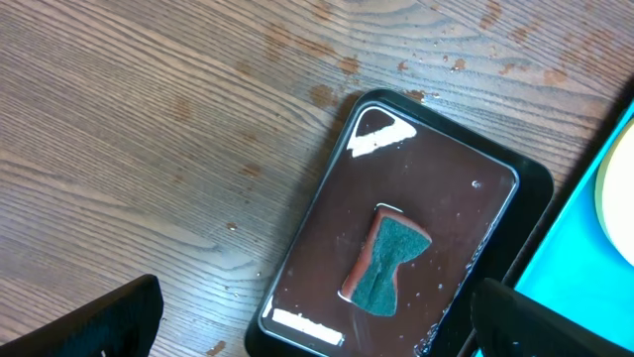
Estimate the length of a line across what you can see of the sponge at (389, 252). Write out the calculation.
Real size ≈ 9.5 cm
Endpoints: (362, 309), (407, 218)
Apparent size = √((407 − 362)² + (309 − 218)²) = 102 px
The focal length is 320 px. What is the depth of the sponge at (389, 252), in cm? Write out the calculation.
Depth = focal length × real size / apparent size = 320 × 9.5 / 102 = 29.8 cm
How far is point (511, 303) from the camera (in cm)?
7.8
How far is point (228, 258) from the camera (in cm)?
32.2
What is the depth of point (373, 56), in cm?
29.2
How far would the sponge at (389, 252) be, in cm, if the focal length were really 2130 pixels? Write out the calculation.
Depth = focal length × real size / apparent size = 2130 × 9.5 / 102 = 198.4 cm
